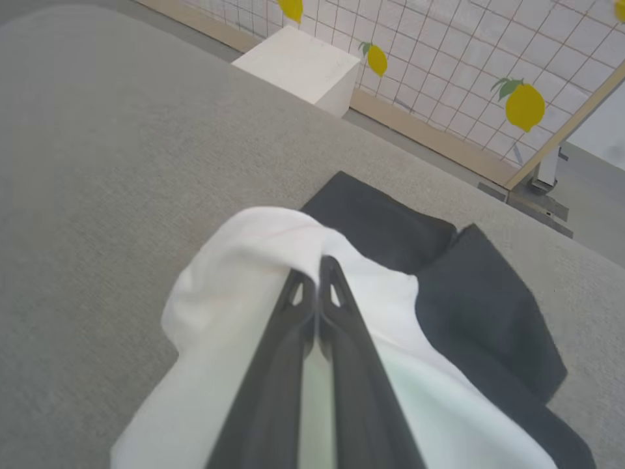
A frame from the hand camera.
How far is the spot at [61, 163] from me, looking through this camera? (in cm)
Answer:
I'd say 25.9 centimetres.
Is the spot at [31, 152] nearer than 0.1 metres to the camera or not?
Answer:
No
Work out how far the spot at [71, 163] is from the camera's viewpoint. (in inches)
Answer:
Somewhere near 10.2 inches.
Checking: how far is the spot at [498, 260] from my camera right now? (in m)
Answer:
0.258 metres, roughly.
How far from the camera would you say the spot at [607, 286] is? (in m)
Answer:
Roughly 0.272 metres.
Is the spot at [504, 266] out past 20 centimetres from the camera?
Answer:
Yes
